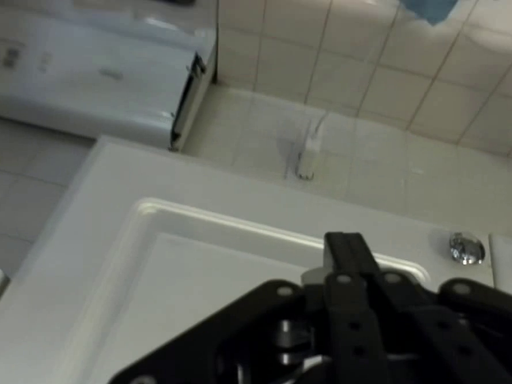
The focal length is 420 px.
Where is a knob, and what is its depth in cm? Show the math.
Pixel: (465, 245)
Opposite edges: (450, 248), (484, 248)
Apparent span = 484 - 450 = 34 px
Actual span ≈ 2.8 cm
Distance = focal length · actual span / apparent span = 420 · 2.8 / 34 = 34.6 cm
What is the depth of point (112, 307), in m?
0.31
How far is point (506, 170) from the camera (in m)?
0.92
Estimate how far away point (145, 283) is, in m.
0.34
